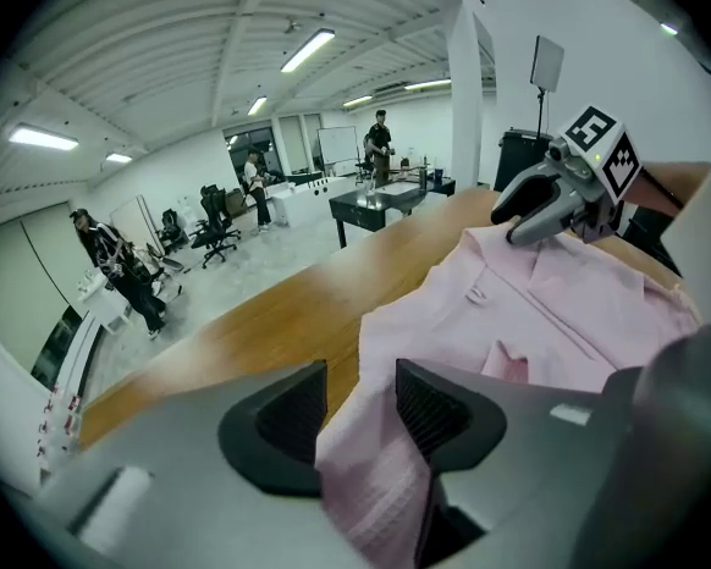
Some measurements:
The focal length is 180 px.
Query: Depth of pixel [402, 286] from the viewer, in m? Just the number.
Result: 0.201
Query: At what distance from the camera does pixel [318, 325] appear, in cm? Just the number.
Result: 17.7
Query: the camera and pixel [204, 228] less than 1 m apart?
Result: No
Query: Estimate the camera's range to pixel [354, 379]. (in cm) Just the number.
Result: 13.3
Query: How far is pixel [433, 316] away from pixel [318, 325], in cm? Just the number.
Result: 10.8
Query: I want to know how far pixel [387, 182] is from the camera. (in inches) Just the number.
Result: 62.0
